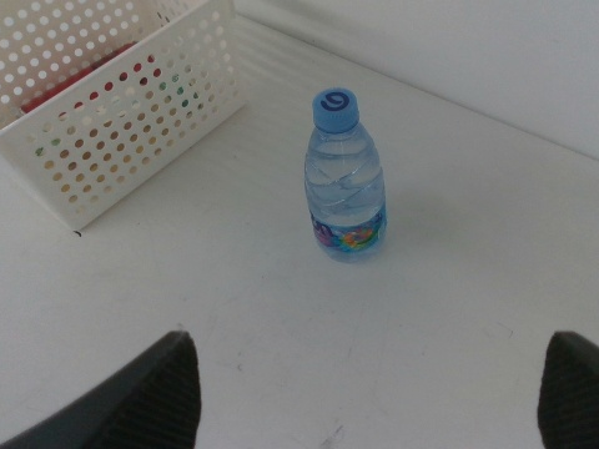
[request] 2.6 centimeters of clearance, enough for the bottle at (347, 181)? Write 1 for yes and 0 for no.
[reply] 0
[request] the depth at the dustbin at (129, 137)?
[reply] Roughly 53 centimeters.
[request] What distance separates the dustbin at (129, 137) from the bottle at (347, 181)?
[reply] Roughly 23 centimeters.
